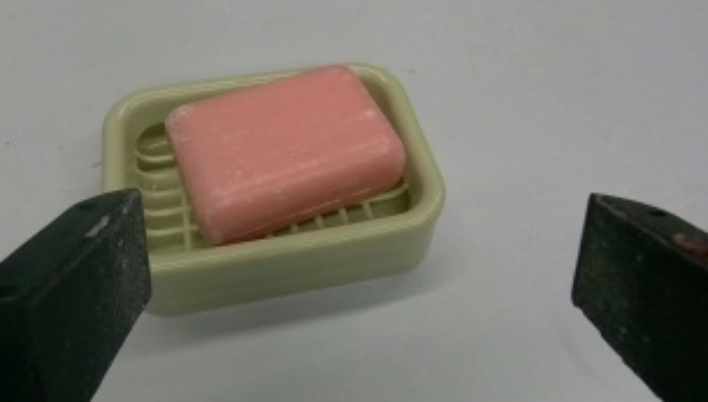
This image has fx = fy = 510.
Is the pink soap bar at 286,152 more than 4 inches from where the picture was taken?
Yep
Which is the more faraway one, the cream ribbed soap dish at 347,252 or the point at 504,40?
The point at 504,40
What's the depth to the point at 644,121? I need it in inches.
Roughly 10.3 inches
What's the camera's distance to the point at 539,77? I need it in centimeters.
Roughly 27.0 centimeters
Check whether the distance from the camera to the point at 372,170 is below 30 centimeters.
Yep
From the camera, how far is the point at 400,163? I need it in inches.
Roughly 7.2 inches
